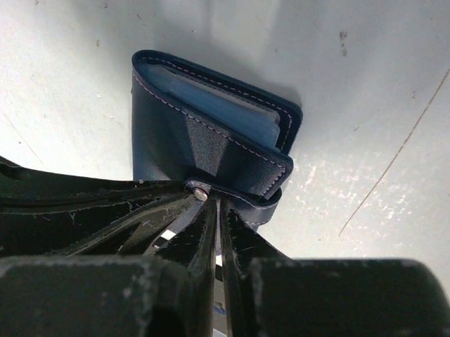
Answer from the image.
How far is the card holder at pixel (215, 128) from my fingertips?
45 millimeters

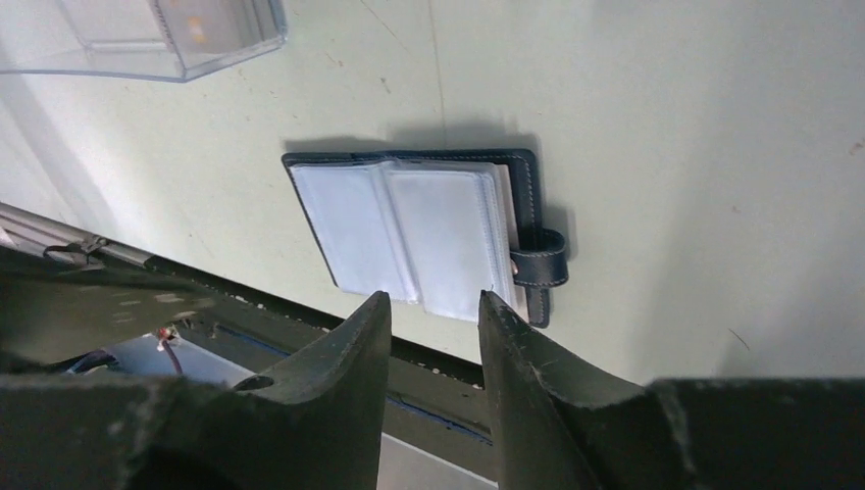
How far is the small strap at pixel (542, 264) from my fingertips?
78 millimeters

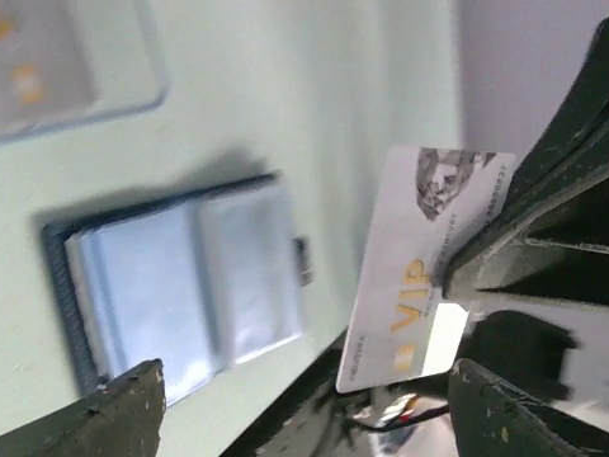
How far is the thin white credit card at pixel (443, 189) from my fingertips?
73 millimeters

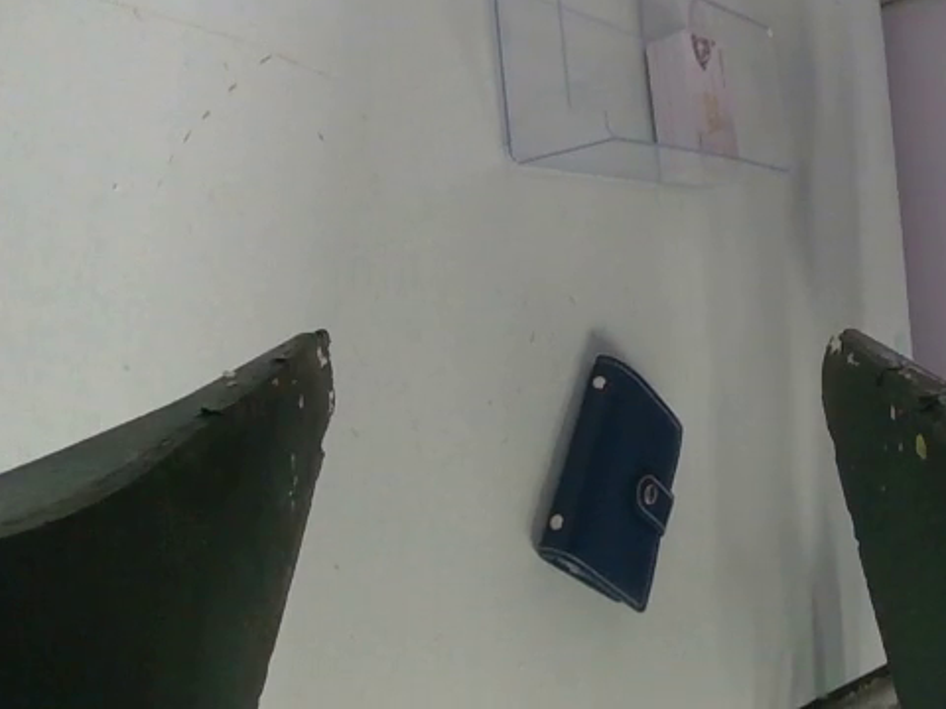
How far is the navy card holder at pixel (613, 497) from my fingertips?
285 millimeters

